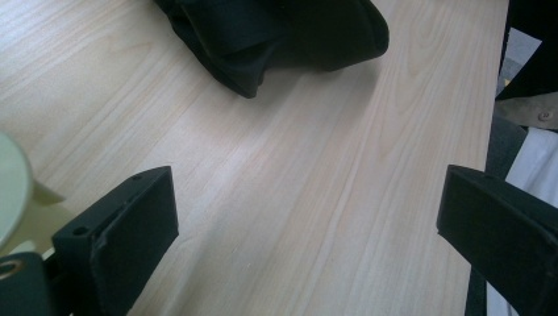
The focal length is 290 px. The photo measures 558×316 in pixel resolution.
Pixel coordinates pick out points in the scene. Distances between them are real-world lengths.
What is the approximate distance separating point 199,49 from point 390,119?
136 mm

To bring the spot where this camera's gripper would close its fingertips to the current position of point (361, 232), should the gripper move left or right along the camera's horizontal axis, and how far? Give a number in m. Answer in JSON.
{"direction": "right", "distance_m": 0.037}

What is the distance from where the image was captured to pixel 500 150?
0.951 ft

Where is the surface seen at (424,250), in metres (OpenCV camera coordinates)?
(0.085, 0.054, 0.166)

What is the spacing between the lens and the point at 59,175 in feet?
0.460

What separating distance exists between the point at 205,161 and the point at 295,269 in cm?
7.5

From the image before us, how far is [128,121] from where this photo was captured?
0.525 ft

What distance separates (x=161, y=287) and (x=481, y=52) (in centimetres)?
31.5

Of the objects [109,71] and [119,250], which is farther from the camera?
[109,71]

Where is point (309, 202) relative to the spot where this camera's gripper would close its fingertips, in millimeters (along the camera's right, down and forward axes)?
(8, 18, 50)

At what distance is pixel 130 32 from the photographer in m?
0.186

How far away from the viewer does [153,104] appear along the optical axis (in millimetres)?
168

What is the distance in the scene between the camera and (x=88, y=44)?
17.5 centimetres

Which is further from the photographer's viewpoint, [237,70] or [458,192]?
[237,70]

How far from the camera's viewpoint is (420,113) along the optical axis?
211 millimetres

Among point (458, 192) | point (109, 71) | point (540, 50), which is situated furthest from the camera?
point (540, 50)

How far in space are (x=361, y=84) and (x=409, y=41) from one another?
0.078 meters

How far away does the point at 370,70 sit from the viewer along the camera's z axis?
219mm

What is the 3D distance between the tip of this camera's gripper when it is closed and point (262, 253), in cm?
5.5

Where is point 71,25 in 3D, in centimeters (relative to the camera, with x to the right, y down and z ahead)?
(-13.0, -8.3, 17.7)

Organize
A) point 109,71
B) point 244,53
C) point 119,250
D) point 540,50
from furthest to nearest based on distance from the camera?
point 540,50, point 109,71, point 244,53, point 119,250

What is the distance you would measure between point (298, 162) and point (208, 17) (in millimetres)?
90

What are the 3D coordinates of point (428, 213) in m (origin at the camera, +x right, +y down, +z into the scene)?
(0.093, 0.035, 0.177)

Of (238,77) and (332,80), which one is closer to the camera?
(238,77)

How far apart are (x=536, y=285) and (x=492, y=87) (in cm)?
23.8

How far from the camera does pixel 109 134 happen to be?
0.507 ft

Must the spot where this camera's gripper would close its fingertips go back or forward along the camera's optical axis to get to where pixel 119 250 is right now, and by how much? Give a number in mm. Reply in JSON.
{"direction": "back", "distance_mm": 50}
